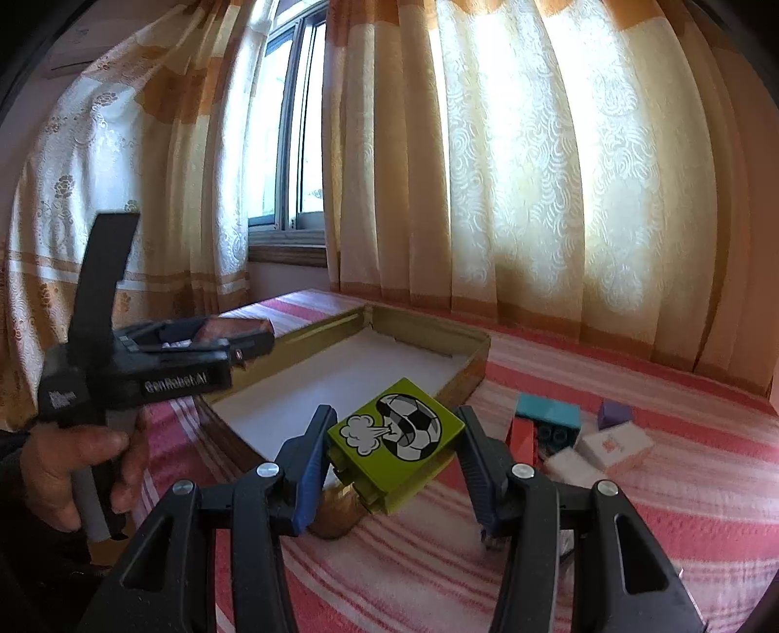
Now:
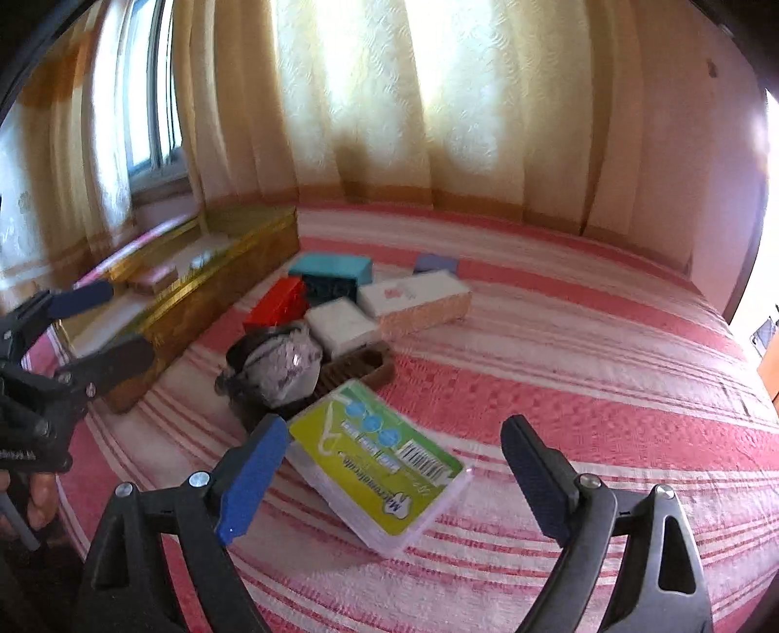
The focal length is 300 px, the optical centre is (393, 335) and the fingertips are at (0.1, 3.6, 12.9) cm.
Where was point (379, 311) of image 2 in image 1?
[605, 463]
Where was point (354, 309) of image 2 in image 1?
[582, 459]
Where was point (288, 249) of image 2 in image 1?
[480, 375]
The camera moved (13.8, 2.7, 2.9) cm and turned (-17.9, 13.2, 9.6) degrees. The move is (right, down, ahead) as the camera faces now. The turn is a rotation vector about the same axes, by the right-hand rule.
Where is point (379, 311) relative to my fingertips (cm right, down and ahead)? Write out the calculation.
Same point in image 1: (605, 463)
Lens distortion: too large to triangulate
Depth ~ 19.6 cm
Right of the camera = (x - centre x) * depth / focal length = (379 - 393) * 19.6 / 300 = -0.9 cm
Down from the camera = (y - centre y) * depth / focal length = (311 - 335) * 19.6 / 300 = -1.6 cm
From the fingertips = (right, down, depth) - fingertips = (-0.9, -1.6, 19.6) - (0.1, 3.6, 12.9) = (-1.0, -5.2, 6.7) cm
Between the fingers? no
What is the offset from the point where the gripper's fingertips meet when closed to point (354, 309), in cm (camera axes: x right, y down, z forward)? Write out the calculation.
Same point in image 1: (582, 459)
Lens distortion: too large to triangulate
Depth ~ 20.6 cm
Right of the camera = (x - centre x) * depth / focal length = (354 - 393) * 20.6 / 300 = -2.7 cm
Down from the camera = (y - centre y) * depth / focal length = (309 - 335) * 20.6 / 300 = -1.8 cm
From the fingertips = (right, down, depth) - fingertips = (-2.7, -1.8, 20.6) - (0.1, 3.6, 12.9) = (-2.8, -5.4, 7.7) cm
Between the fingers? no
